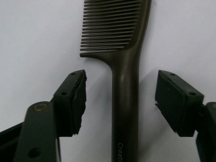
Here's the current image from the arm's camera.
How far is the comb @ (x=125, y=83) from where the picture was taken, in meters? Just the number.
0.088
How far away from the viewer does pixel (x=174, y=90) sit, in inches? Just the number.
2.9
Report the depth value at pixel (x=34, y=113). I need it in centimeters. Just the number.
6.4
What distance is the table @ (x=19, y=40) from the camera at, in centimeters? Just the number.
13.1
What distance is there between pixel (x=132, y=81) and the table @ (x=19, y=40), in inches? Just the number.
4.3
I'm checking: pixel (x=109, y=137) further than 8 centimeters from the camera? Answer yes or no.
yes
